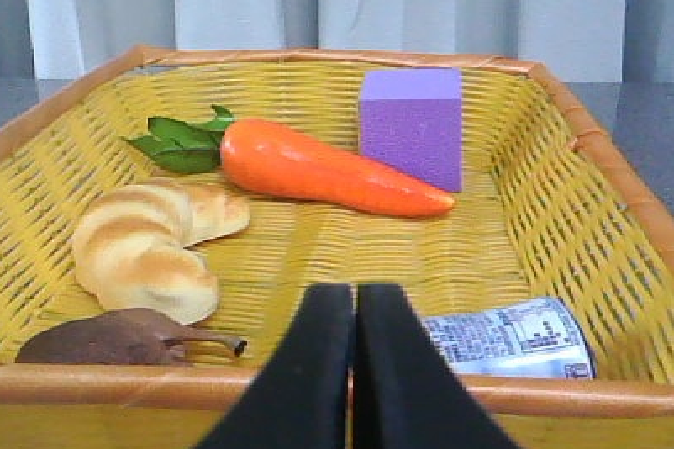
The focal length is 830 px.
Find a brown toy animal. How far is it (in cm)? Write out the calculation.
Location: (140, 337)
Edge pixels: (36, 336), (232, 336)
Span in the image = 232 - 36 = 196 px
Actual span ≈ 7.2 cm
Depth = focal length · actual span / span in the image = 830 · 7.2 / 196 = 30.5 cm
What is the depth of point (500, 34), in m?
0.76
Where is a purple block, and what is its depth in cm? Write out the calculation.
Location: (409, 106)
Edge pixels: (360, 129), (461, 129)
Span in the image = 461 - 360 = 101 px
Actual span ≈ 5.8 cm
Depth = focal length · actual span / span in the image = 830 · 5.8 / 101 = 47.7 cm
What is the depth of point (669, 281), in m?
0.28
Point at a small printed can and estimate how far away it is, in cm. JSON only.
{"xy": [528, 338], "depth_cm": 26.3}
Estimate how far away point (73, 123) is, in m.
0.44
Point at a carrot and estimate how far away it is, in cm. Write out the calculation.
Location: (266, 157)
Edge pixels: (147, 126), (453, 205)
Span in the image = √((453 - 147)² + (205 - 126)²) = 316 px
Actual span ≈ 18.3 cm
Depth = focal length · actual span / span in the image = 830 · 18.3 / 316 = 48.1 cm
